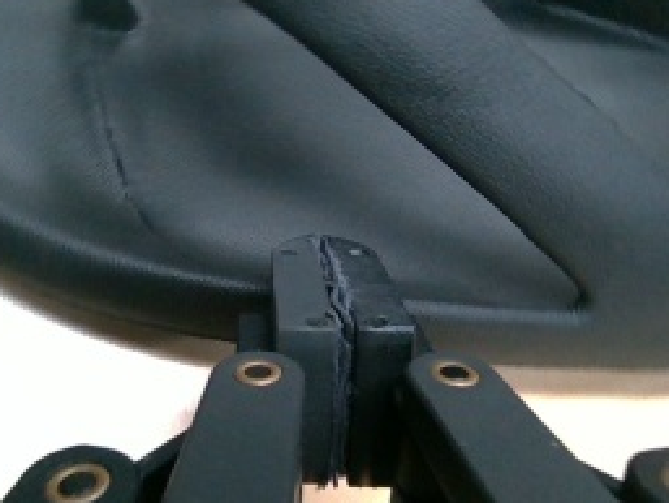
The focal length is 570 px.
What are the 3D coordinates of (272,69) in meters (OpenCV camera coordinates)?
(-0.015, -0.041, 0.130)

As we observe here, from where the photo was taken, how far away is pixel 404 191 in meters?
0.127

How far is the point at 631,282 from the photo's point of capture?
0.360 ft

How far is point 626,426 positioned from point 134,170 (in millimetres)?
135

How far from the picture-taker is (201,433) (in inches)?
2.35

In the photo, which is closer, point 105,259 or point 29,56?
point 105,259

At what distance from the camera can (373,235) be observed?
0.120m

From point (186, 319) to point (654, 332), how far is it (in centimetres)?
9.3

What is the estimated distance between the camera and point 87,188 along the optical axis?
10.1 centimetres

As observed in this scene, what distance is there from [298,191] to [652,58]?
16.2 cm

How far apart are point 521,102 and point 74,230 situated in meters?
0.076

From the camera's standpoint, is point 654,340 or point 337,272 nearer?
point 337,272

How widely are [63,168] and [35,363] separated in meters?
0.041

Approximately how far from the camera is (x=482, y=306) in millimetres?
110

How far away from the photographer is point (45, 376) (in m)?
0.108

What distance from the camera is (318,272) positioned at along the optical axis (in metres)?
0.094

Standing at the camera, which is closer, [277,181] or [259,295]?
[259,295]

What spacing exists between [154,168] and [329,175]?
37mm

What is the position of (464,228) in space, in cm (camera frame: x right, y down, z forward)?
(2.7, -0.5, 12.6)

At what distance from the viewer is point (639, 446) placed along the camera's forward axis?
0.150 meters

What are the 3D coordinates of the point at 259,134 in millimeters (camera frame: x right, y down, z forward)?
(-16, -25, 121)
